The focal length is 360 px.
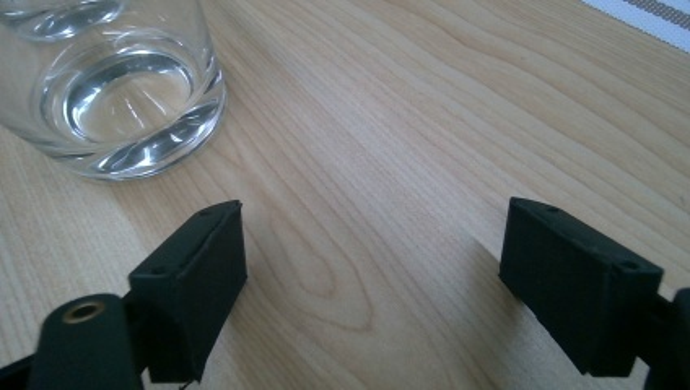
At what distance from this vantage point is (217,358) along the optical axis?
3.65 inches

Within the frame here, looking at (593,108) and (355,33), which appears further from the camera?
(355,33)

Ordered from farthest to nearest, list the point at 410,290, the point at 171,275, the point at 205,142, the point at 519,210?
1. the point at 205,142
2. the point at 410,290
3. the point at 519,210
4. the point at 171,275

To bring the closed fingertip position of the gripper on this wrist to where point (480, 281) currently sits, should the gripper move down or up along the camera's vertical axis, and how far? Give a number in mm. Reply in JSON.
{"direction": "down", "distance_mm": 19}

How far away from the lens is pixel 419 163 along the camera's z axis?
4.86 inches

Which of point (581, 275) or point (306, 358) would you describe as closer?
point (581, 275)

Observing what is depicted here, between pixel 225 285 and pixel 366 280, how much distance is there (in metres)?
0.04

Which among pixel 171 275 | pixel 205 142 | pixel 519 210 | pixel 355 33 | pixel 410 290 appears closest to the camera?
pixel 171 275

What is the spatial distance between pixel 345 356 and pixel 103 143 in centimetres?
10.2

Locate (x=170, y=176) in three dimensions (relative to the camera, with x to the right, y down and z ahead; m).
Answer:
(-0.059, -0.006, 0.120)

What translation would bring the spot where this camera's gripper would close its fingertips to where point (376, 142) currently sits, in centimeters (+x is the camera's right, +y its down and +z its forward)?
(0.3, -2.6, 1.5)

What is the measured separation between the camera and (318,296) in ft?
0.33

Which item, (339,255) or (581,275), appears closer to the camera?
(581,275)

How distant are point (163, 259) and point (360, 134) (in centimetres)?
8.4

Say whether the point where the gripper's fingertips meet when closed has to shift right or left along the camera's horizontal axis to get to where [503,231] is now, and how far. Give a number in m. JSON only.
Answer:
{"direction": "right", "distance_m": 0.041}

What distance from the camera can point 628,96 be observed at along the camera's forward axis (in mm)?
139

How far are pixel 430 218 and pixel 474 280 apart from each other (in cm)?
2.3

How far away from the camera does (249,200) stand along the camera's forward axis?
0.380 feet

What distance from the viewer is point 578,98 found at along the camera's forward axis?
13.9 cm

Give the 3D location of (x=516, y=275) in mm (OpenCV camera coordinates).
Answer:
(41, 19, 84)

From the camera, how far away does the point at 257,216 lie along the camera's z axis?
113 mm

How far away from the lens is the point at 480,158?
124 millimetres

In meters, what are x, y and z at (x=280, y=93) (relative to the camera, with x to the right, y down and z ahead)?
(-0.025, -0.040, 0.139)

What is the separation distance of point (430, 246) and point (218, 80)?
0.10 m

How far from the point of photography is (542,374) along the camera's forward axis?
0.09 metres

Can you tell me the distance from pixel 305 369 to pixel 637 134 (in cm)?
14.2

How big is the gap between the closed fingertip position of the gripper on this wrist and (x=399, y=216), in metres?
0.009
